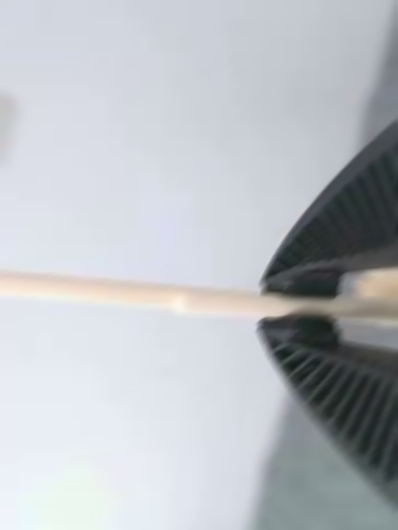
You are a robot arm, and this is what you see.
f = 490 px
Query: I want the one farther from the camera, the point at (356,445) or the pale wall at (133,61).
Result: pale wall at (133,61)
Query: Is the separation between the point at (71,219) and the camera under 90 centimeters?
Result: Yes.
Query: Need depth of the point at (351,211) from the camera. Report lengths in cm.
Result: 9.3
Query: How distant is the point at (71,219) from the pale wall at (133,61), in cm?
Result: 14.7
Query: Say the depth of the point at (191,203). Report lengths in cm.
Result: 48.5
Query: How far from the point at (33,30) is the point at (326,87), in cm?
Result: 29.7
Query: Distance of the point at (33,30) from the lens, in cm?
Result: 38.1
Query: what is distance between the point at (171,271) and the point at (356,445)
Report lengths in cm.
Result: 40.8
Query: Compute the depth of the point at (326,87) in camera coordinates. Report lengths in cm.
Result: 52.3
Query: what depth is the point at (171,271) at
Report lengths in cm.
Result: 49.2
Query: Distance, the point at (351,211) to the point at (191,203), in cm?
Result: 39.6
